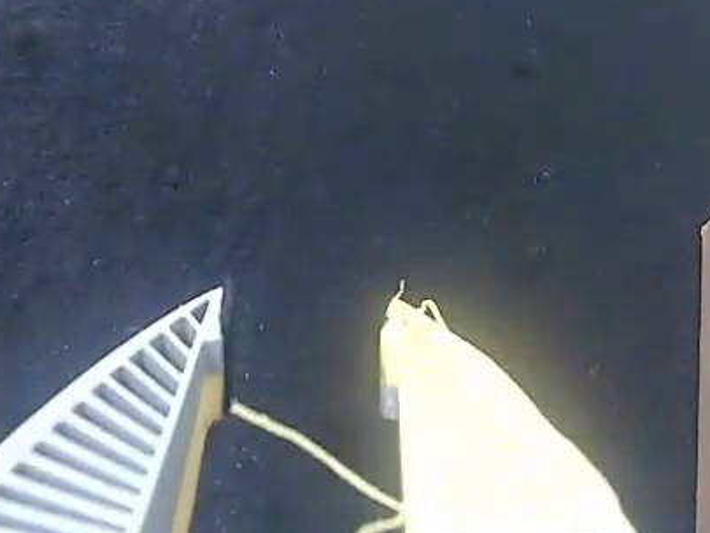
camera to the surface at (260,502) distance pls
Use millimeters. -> 180mm
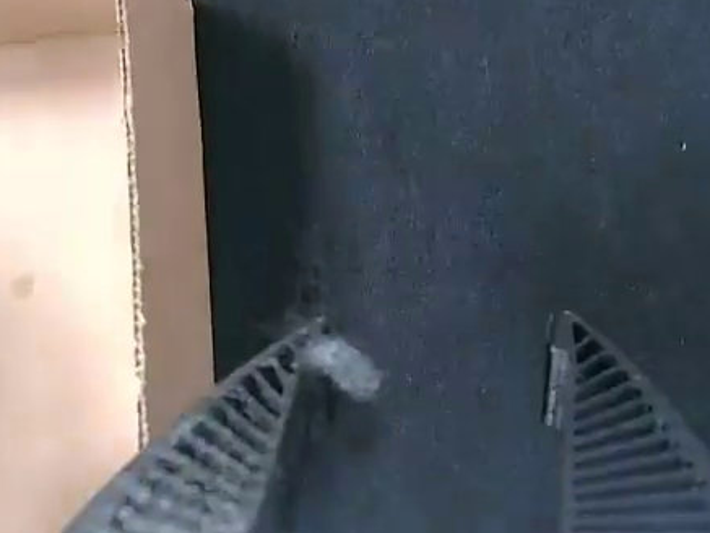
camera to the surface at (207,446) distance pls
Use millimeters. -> 104mm
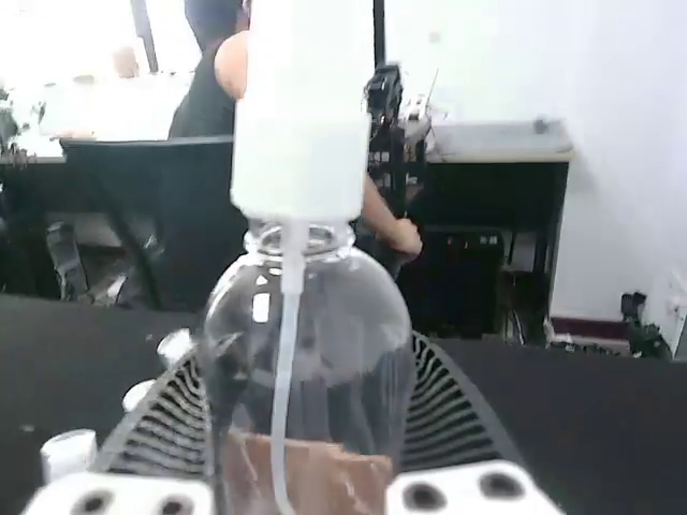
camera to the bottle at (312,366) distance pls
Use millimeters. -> 95mm
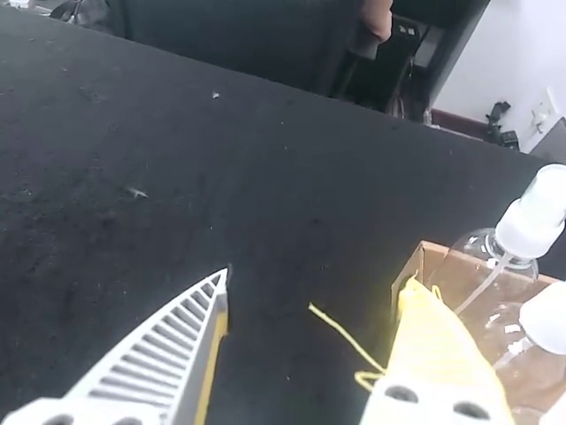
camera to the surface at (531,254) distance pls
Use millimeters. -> 180mm
